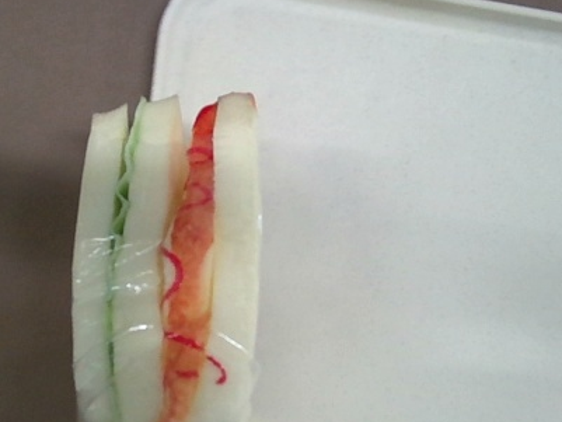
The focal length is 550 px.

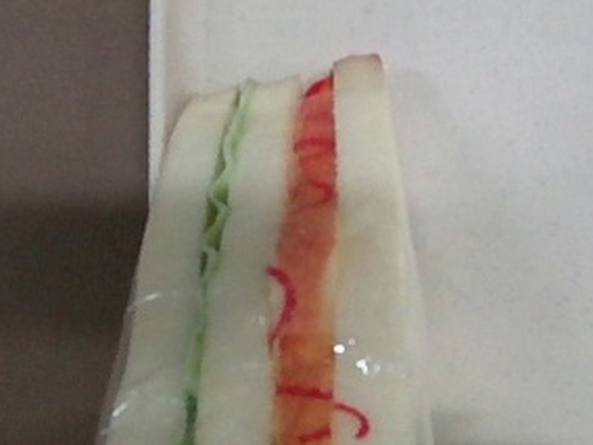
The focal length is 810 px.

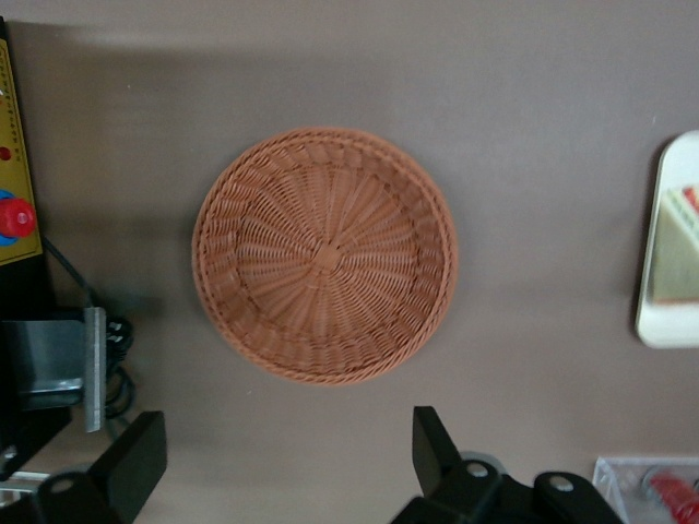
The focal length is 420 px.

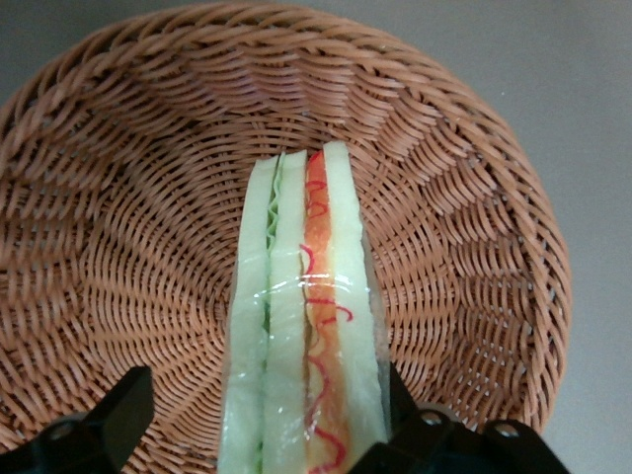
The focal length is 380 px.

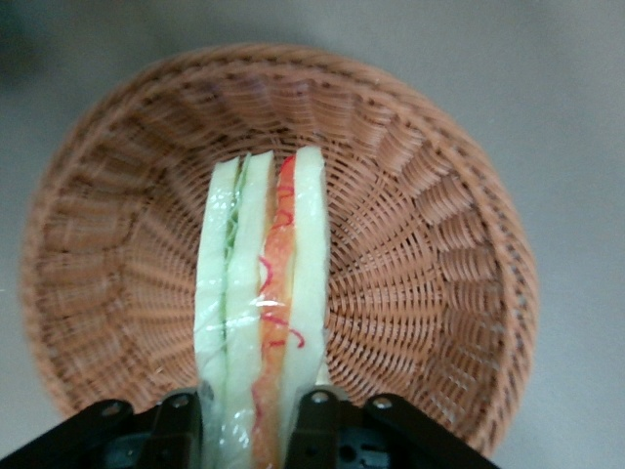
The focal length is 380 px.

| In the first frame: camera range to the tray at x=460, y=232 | 25.5 cm |
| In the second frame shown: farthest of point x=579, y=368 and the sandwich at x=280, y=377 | point x=579, y=368 |
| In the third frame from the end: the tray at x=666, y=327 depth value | 55.0 cm |
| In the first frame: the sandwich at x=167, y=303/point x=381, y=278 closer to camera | the sandwich at x=167, y=303 |
